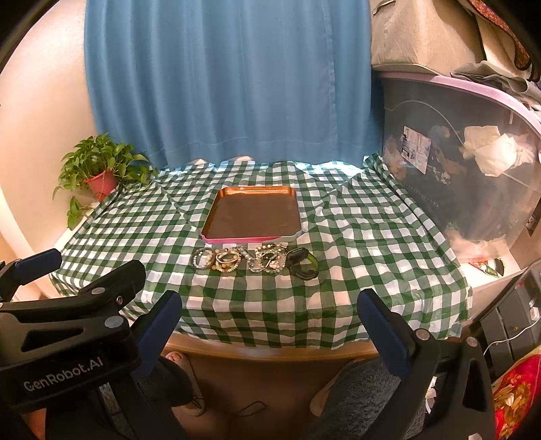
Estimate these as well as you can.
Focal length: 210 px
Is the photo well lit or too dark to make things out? Well lit and fairly clear
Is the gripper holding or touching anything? No, its jaws are open and empty.
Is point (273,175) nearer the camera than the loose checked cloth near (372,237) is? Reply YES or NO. NO
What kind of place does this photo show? An indoor room in a home
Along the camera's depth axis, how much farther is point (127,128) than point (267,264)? Something like 26.7 centimeters.
